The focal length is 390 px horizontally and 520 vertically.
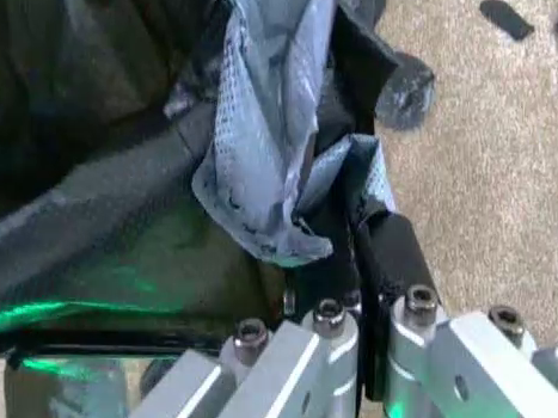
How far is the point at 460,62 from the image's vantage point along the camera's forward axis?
0.38 m

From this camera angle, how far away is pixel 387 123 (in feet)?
1.22

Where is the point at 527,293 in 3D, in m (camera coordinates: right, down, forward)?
(0.214, 0.054, 0.318)

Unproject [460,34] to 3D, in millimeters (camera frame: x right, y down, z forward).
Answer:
(188, -136, 386)

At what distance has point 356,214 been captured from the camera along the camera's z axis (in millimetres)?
113

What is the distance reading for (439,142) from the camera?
1.184 feet

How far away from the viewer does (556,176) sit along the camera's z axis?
34.1 centimetres

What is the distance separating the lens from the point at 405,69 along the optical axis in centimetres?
37.9

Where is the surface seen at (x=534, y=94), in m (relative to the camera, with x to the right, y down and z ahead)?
(0.252, -0.084, 0.363)

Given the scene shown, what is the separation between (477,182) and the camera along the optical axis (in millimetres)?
347

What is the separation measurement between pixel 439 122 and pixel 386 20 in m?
0.10

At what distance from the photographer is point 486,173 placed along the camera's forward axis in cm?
34.9

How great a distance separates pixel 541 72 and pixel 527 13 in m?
0.05

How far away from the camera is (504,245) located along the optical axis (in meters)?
0.33
